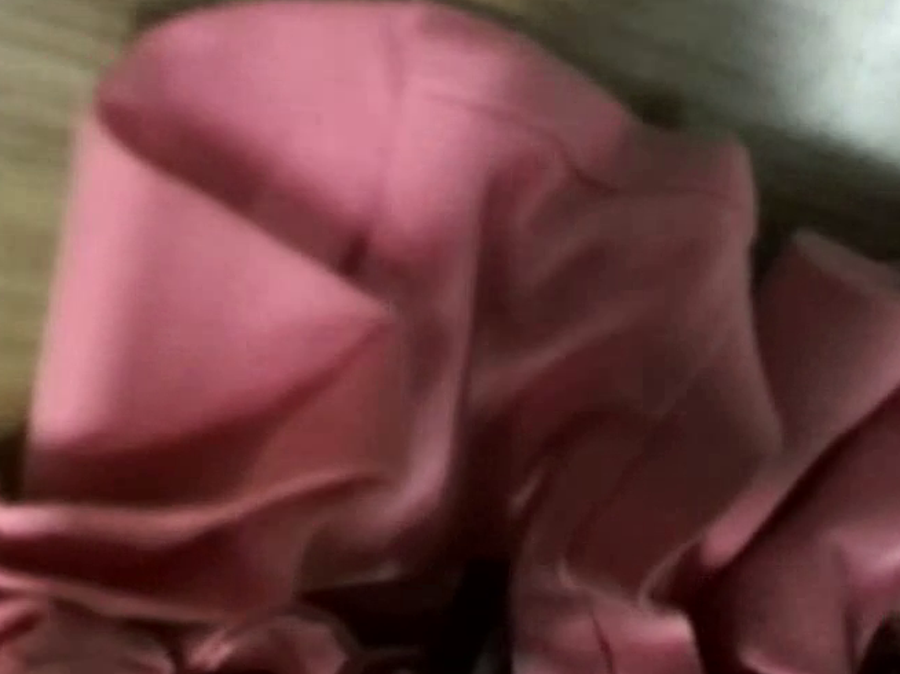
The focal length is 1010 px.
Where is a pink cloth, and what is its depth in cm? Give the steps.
Pixel: (427, 351)
Edges: (53, 302), (864, 645)
Apparent size = √((864 − 53)² + (645 − 302)²) = 881 px
True size ≈ 10.8 cm
Distance from the camera = focal length × true size / apparent size = 1010 × 10.8 / 881 = 12.4 cm
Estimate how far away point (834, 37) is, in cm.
10.3
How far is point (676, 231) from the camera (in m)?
0.108
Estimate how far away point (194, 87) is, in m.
0.091
